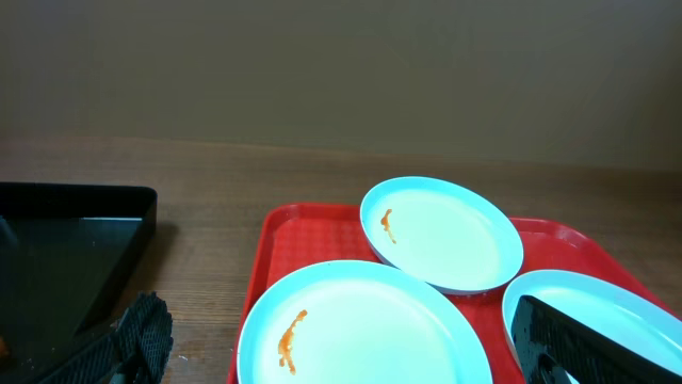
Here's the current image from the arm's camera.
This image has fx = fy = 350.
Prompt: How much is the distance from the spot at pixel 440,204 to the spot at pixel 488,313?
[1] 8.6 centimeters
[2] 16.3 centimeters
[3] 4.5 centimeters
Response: 2

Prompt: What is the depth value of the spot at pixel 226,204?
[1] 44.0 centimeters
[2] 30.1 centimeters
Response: 1

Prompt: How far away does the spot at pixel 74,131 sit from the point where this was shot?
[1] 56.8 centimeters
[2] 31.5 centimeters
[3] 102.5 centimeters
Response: 1

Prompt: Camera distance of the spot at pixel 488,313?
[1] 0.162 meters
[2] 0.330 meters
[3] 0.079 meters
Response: 2

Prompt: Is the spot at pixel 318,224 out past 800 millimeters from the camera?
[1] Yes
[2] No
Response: 2

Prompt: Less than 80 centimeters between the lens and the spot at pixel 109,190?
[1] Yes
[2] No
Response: 1

